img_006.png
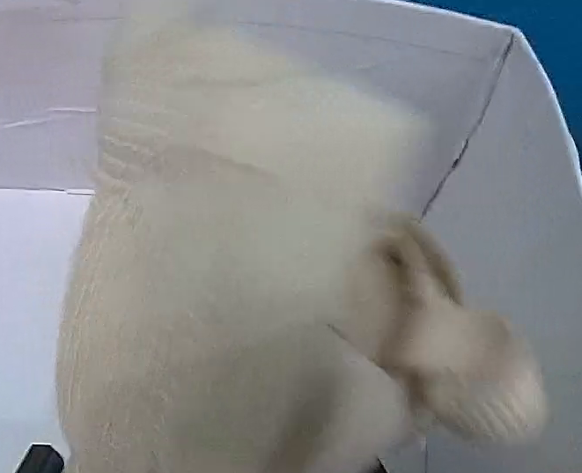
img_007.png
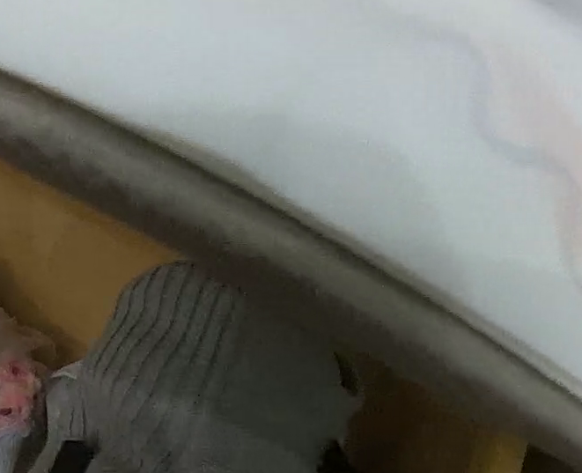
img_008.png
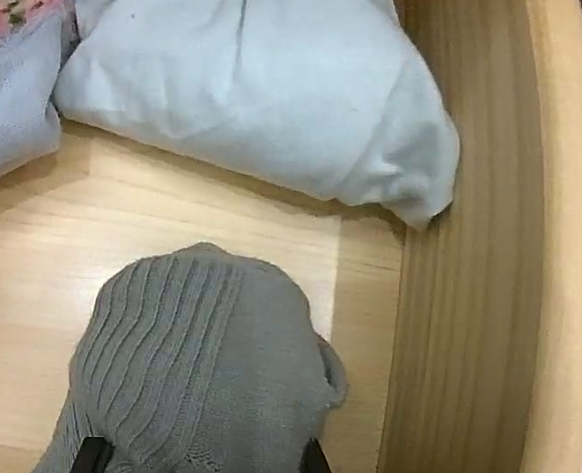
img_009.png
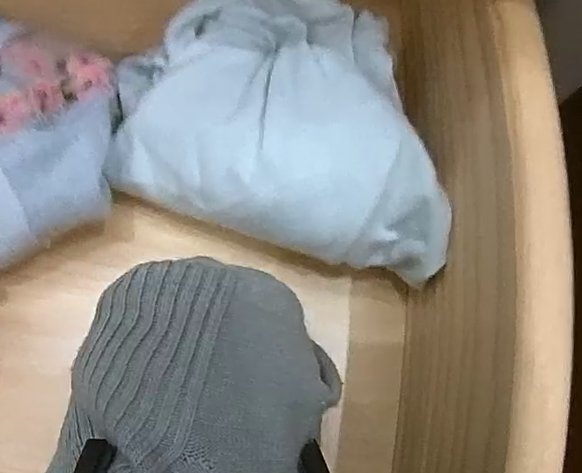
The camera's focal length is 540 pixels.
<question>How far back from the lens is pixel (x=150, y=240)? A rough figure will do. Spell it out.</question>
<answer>seventeen centimetres</answer>
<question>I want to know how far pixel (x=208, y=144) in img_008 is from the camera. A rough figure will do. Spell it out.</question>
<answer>fifteen centimetres</answer>
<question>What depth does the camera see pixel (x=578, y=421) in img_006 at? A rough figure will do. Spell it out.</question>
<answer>eleven centimetres</answer>
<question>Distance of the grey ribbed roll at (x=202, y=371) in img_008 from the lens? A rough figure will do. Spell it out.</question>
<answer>eleven centimetres</answer>
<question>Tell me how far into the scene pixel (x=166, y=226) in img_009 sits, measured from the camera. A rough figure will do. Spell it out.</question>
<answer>seventeen centimetres</answer>
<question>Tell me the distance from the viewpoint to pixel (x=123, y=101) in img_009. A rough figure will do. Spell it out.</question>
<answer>seventeen centimetres</answer>
